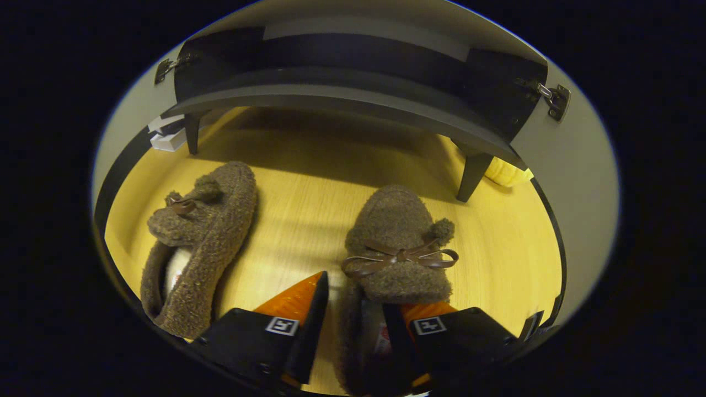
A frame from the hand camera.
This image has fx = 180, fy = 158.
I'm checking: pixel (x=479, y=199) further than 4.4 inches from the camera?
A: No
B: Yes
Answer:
B: Yes
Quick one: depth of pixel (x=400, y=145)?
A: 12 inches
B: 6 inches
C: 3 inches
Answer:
A: 12 inches
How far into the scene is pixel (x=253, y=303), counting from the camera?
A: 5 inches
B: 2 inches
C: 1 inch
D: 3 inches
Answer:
A: 5 inches
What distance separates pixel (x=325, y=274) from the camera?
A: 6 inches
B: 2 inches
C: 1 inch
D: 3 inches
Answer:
A: 6 inches
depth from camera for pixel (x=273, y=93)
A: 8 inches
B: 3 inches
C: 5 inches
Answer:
C: 5 inches
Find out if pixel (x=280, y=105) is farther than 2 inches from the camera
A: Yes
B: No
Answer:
A: Yes
